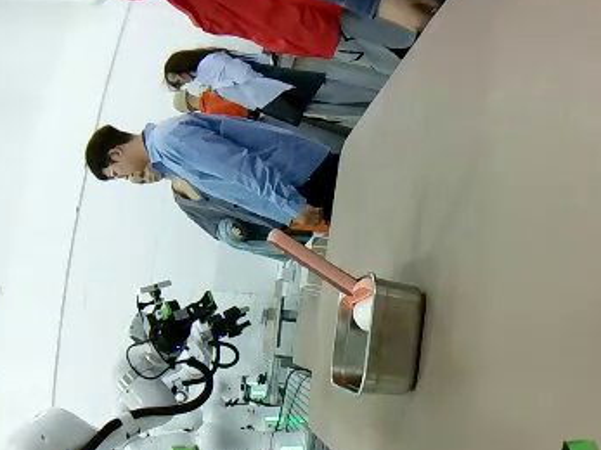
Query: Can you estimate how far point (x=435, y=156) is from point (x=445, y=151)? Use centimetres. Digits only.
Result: 3
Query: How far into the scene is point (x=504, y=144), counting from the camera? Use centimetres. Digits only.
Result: 49
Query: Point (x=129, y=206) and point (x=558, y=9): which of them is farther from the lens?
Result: point (x=129, y=206)
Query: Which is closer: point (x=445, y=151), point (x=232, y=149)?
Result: point (x=445, y=151)
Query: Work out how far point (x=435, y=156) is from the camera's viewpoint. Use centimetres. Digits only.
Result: 67
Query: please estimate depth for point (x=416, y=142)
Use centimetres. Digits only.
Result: 75
